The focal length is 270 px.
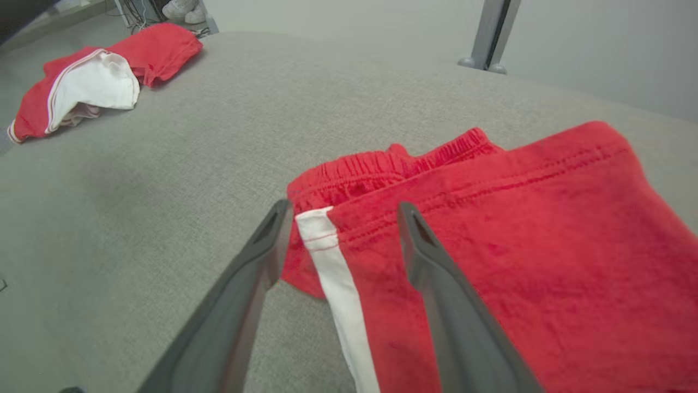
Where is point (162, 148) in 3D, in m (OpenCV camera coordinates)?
(-0.196, -0.049, 0.281)

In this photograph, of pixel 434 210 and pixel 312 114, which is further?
pixel 312 114

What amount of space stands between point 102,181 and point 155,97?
14.9cm

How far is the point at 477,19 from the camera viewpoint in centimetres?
54.7

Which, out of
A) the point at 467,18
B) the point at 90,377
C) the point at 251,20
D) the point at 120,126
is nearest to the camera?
the point at 90,377

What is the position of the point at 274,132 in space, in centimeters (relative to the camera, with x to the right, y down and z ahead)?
(-7.4, -6.3, 27.4)

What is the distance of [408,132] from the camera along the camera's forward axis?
0.260 metres

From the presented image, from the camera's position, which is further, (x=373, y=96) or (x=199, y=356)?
(x=373, y=96)

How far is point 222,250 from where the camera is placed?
20.0 centimetres

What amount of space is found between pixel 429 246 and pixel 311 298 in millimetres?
108

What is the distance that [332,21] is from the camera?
0.744m

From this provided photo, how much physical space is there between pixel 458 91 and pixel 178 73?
39.9cm

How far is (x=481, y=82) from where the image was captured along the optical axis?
324 millimetres

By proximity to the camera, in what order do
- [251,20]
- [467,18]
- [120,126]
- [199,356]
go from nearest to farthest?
[199,356], [120,126], [467,18], [251,20]

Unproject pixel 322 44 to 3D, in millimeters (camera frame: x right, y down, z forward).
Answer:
(-41, -253, 447)

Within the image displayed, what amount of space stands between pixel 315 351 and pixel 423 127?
8.39 inches

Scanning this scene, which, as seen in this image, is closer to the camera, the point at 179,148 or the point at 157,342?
the point at 157,342

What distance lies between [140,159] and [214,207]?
0.127 m

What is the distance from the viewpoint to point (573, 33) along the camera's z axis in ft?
1.555

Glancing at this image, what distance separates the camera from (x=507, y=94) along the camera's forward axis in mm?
302

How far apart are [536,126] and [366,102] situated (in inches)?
6.84

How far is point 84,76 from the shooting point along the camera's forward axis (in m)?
0.354

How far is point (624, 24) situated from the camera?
0.424 m
